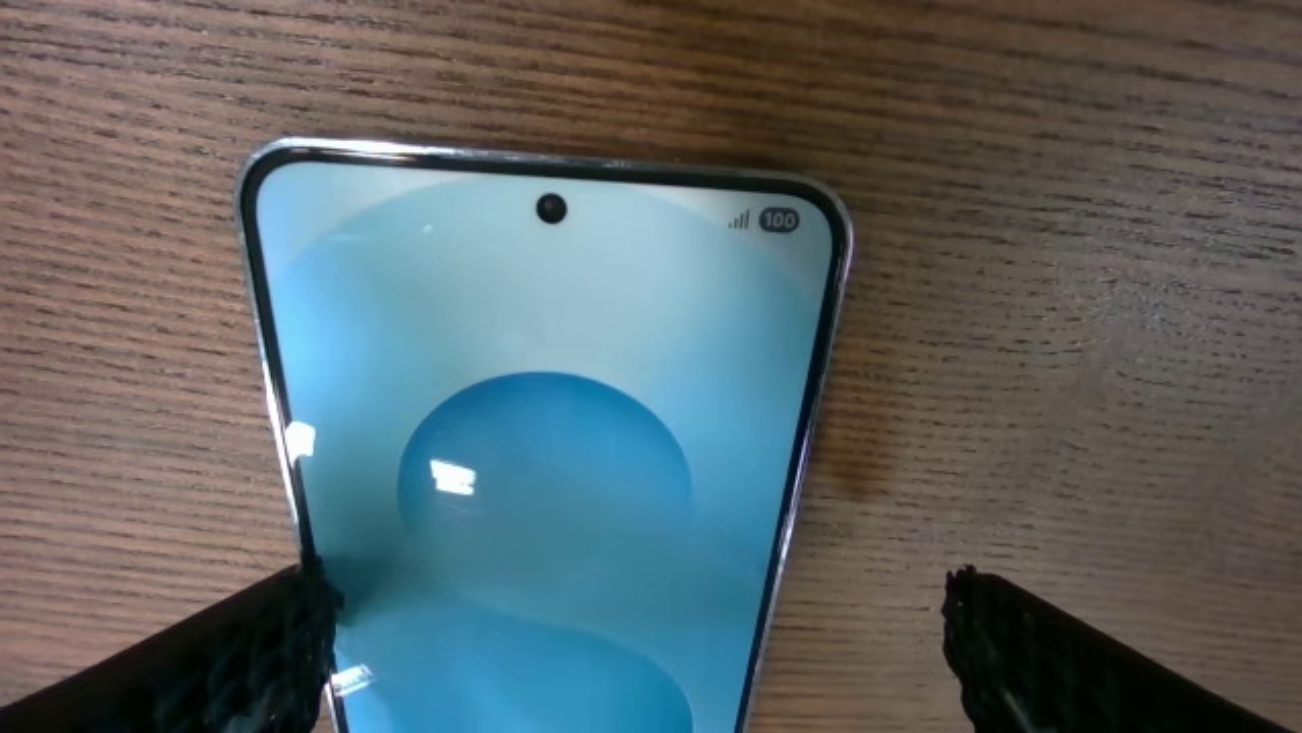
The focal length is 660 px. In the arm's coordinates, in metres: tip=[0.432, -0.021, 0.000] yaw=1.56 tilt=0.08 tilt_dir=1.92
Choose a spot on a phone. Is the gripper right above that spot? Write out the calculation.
Phone: pixel (550, 318)
Where the gripper would land: (643, 564)
Offset right in the image ≈ -0.012 m
Offset up in the image ≈ 0.041 m
Image right, in the arm's axes = (cos(yaw), sin(yaw)) = (cos(1.56), sin(1.56)) = (0.011, 1.000)
Image up, in the arm's axes = (-sin(yaw), cos(yaw)) = (-1.000, 0.011)
Move = offset right · image right + offset up · image up = -0.012 · (0.011, 1.000) + 0.041 · (-1.000, 0.011) = (-0.041, -0.012) m
New position = tip + move = (0.432, -0.021) + (-0.041, -0.012) = (0.391, -0.033) m
Distance to move = √((-0.041)² + (-0.012)²) = 0.043 m
Lined up (within 0.02 m)? 0.043 ≥ 0.02, so no
